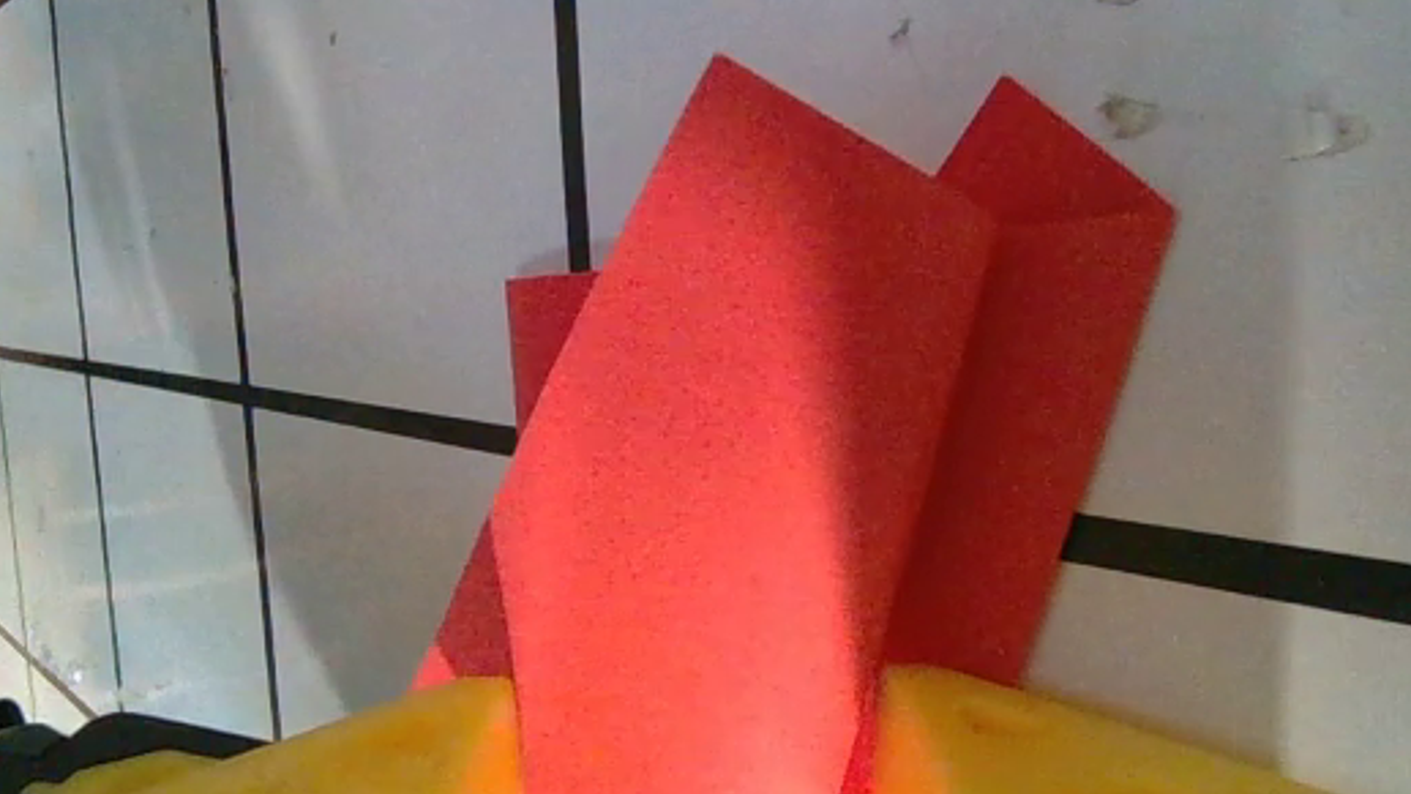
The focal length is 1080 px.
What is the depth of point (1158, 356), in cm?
7.7
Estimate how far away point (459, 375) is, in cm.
14.4
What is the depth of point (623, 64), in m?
0.12
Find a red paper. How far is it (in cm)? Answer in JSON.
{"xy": [708, 508], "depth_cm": 8.9}
